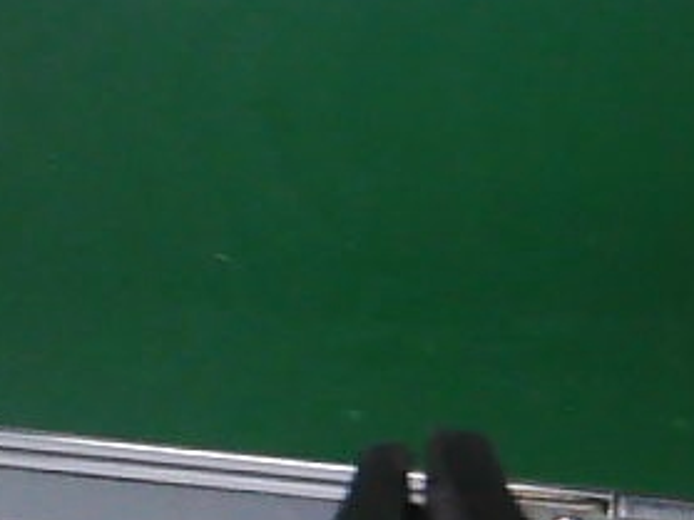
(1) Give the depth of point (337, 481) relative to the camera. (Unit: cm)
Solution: The depth at point (337, 481) is 27.2 centimeters.
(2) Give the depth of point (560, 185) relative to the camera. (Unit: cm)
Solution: The depth at point (560, 185) is 30.1 centimeters.
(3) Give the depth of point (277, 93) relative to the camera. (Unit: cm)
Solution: The depth at point (277, 93) is 32.8 centimeters.
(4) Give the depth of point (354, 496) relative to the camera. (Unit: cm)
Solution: The depth at point (354, 496) is 10.0 centimeters.
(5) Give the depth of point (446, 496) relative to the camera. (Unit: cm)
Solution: The depth at point (446, 496) is 9.9 centimeters.
